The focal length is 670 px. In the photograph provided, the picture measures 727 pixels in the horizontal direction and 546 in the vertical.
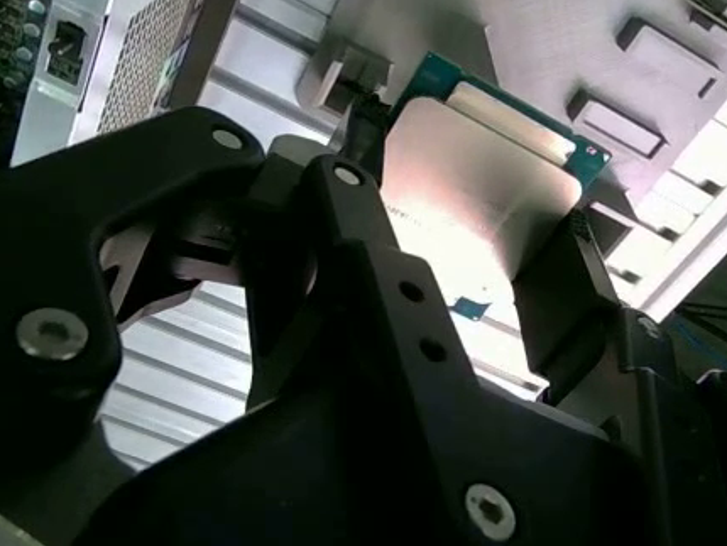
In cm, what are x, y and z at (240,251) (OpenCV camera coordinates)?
(-2.1, -0.4, 11.7)

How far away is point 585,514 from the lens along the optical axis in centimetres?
7.6

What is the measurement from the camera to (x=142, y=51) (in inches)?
10.36

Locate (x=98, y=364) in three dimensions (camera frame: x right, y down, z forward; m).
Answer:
(-0.026, 0.009, 0.069)

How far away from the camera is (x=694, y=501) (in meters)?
0.082

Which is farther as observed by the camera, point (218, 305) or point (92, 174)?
point (218, 305)

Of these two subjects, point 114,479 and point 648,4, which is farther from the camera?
point 648,4

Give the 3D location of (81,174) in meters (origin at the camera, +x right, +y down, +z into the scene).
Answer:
(-0.038, -0.013, 0.092)

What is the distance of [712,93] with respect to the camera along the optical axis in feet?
1.177

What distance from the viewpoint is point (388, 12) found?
0.350m

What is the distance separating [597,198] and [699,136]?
8.1 cm

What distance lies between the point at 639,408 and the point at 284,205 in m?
0.065

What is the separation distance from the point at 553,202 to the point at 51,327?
11.8 cm

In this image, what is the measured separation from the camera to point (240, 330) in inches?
20.55

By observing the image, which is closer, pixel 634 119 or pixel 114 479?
pixel 114 479

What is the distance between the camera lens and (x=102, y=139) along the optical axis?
9.9 cm

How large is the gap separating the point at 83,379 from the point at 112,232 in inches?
1.03

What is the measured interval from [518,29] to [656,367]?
0.932ft

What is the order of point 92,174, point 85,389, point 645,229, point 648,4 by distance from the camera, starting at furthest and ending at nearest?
point 645,229, point 648,4, point 92,174, point 85,389

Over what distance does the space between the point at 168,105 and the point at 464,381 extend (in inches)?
13.16

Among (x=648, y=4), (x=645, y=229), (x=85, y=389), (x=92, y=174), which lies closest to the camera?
(x=85, y=389)

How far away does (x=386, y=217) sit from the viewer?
11.1 cm

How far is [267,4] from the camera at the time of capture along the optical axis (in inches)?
13.96
